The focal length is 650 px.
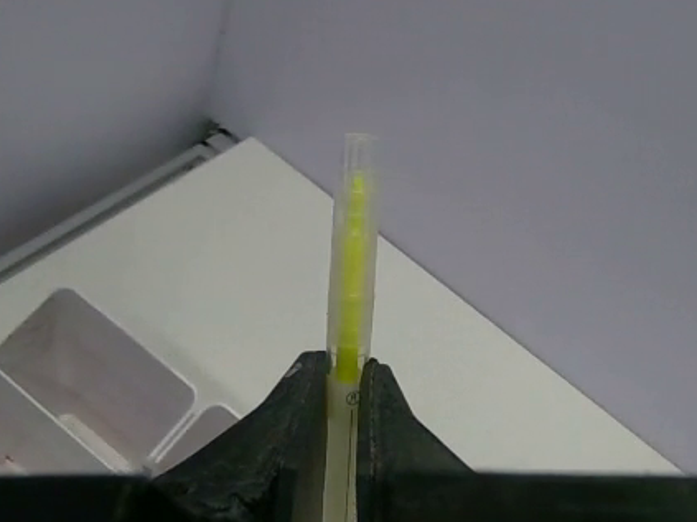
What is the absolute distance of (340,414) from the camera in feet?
0.413

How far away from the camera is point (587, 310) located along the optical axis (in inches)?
21.33

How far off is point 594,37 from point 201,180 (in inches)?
13.61

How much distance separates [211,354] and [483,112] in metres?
0.277

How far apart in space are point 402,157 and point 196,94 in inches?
8.68

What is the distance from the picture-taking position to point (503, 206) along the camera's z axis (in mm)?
535

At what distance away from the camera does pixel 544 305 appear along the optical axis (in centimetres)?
56.3

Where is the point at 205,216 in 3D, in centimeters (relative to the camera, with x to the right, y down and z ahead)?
(-12.4, -3.8, 56.8)

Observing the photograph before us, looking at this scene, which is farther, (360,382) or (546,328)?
(546,328)

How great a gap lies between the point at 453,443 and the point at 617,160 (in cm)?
24.7

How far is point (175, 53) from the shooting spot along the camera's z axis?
57.2 cm

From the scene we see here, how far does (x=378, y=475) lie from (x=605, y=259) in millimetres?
473

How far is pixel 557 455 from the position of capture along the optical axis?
531 millimetres

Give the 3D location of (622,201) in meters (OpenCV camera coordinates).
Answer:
(0.203, -0.044, 0.476)

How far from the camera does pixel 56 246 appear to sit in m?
0.524

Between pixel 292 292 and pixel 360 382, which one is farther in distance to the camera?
pixel 292 292

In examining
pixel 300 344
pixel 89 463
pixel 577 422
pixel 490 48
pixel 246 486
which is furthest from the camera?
pixel 577 422

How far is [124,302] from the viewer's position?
19.15 inches

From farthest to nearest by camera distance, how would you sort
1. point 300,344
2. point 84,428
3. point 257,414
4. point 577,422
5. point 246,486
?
point 577,422 > point 300,344 > point 84,428 > point 257,414 > point 246,486

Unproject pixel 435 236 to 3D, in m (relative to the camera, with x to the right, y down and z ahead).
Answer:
(0.080, -0.022, 0.591)

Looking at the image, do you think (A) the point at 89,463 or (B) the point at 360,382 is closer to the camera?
(B) the point at 360,382

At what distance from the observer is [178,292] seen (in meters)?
0.510

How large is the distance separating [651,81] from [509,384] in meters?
0.272
